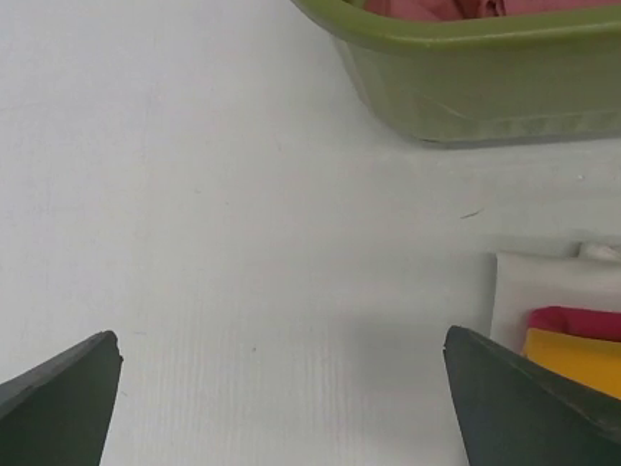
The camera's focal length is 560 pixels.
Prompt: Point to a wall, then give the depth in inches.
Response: not in view

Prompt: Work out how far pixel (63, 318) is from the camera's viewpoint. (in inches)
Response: 15.5 inches

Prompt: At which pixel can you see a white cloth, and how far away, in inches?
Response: (544, 282), 11.7 inches

